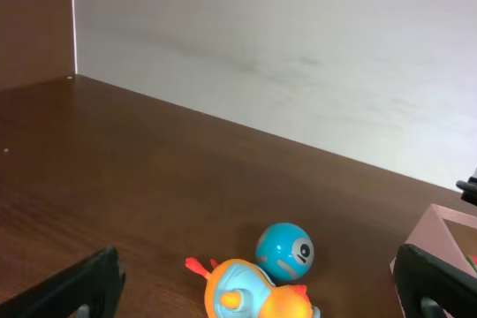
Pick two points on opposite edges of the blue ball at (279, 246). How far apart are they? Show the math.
Actual span ≈ 5.4 cm
Endpoints: (264, 231), (305, 272)
Span in pixels = √((305 − 264)² + (272 − 231)²) = 58 px
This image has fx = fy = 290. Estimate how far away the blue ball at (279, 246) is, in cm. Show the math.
Depth = focal length × actual span ÷ span in pixels = 290 × 5.4 ÷ 58 = 27.0 cm
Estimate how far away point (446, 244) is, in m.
0.271
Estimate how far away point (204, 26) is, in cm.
57.7
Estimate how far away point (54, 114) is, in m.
0.488
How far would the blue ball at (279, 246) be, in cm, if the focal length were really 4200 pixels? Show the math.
Depth = focal length × actual span ÷ span in pixels = 4200 × 5.4 ÷ 58 = 391.0 cm
